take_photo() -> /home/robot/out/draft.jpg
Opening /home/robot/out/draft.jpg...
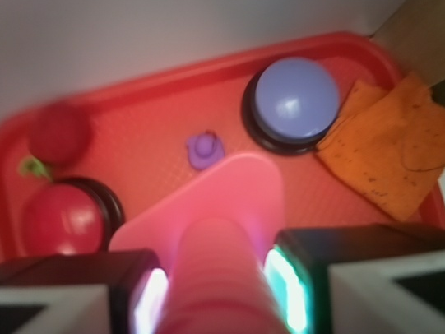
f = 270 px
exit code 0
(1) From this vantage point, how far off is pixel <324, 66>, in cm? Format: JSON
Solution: {"answer_cm": 27.0}
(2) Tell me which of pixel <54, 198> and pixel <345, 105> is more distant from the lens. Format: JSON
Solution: {"answer": "pixel <345, 105>"}
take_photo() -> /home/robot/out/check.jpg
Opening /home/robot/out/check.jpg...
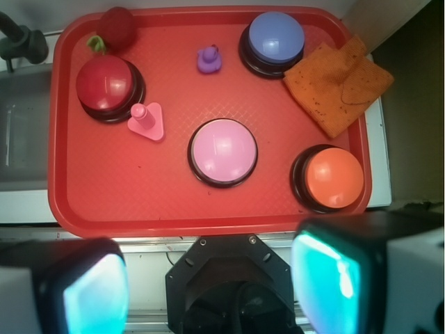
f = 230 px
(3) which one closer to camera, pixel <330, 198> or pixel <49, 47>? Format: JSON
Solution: {"answer": "pixel <330, 198>"}
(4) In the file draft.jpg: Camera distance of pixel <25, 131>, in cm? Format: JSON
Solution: {"answer_cm": 24.7}
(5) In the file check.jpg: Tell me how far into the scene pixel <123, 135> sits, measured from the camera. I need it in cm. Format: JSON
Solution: {"answer_cm": 29.3}
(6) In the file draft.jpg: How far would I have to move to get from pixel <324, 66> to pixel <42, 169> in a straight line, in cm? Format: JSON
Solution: {"answer_cm": 28.8}
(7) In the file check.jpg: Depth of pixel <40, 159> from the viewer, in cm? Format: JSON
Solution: {"answer_cm": 30.3}
